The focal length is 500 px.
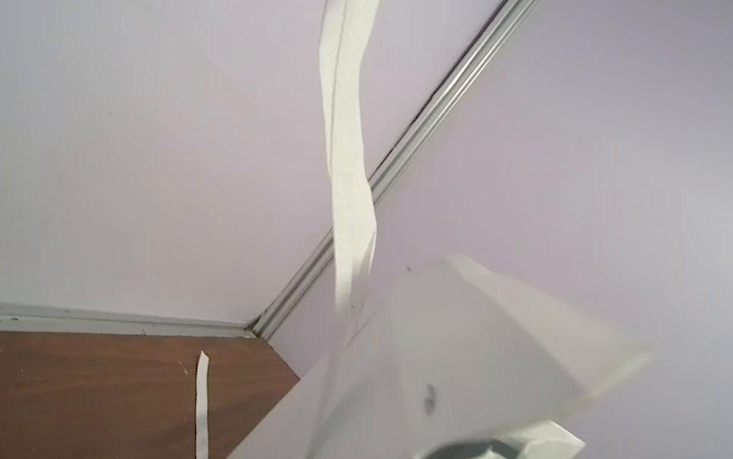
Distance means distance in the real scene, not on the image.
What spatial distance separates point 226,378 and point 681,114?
69.5 cm

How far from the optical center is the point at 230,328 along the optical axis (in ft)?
2.474

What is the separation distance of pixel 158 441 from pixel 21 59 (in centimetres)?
30.9

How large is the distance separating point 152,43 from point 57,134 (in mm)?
105

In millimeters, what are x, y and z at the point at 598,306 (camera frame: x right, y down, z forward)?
(316, 104, 746)

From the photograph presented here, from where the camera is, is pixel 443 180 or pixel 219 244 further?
pixel 443 180

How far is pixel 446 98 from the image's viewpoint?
848 millimetres

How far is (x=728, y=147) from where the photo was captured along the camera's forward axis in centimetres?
73.6

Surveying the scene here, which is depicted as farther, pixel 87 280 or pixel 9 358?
pixel 87 280

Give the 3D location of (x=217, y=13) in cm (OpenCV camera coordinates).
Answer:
(-13.3, -17.6, 44.1)

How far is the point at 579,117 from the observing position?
79.7 cm

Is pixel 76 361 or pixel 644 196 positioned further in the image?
pixel 644 196

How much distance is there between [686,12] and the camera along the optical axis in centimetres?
78.2

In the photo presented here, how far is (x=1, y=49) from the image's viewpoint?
32.2 centimetres

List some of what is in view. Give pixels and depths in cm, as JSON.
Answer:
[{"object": "white tape strip", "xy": [202, 414], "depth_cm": 50.4}]

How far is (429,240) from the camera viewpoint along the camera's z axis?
0.832 meters

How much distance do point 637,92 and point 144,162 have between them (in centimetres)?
67.8

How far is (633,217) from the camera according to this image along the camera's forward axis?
0.753 meters
